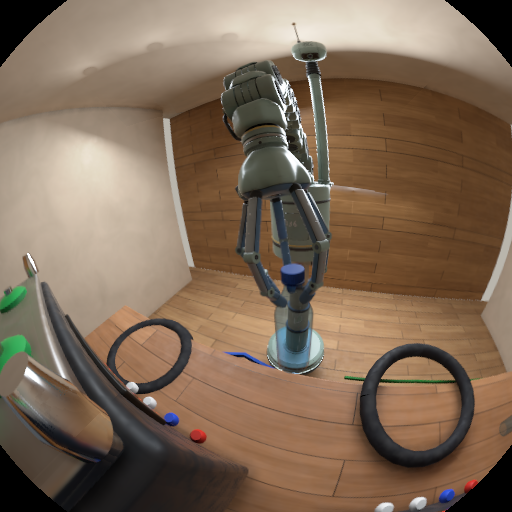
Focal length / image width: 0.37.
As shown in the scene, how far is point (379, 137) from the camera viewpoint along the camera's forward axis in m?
1.376

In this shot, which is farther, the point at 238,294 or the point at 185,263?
the point at 185,263

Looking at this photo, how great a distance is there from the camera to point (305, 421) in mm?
409

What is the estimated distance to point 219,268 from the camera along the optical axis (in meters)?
2.980

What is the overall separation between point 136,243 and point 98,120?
1.445 metres

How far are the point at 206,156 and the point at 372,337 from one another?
2.846m

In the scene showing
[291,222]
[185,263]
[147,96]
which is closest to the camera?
[291,222]

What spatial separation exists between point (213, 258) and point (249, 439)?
8.833ft

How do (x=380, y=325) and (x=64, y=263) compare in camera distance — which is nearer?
(x=64, y=263)

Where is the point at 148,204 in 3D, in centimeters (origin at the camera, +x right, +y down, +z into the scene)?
(-126.1, -60.4, 195.0)

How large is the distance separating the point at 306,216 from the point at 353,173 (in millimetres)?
1926

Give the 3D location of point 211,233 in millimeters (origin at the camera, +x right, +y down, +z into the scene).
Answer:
(-651, -329, 2741)

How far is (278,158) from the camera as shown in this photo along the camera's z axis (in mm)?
194

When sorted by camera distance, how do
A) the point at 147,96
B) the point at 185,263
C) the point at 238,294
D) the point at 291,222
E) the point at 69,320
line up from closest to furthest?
the point at 69,320 < the point at 291,222 < the point at 147,96 < the point at 238,294 < the point at 185,263

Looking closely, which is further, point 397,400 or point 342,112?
point 342,112

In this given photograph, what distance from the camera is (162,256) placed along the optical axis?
2252 mm

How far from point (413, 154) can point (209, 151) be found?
2398 millimetres

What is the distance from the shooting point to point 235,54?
88.7 centimetres

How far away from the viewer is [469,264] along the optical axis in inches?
52.45

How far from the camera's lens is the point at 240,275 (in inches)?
111.96

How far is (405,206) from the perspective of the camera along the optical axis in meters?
1.551

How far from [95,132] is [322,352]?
2797 millimetres

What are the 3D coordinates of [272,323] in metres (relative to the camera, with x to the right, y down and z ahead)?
(0.171, 0.700, 1.900)
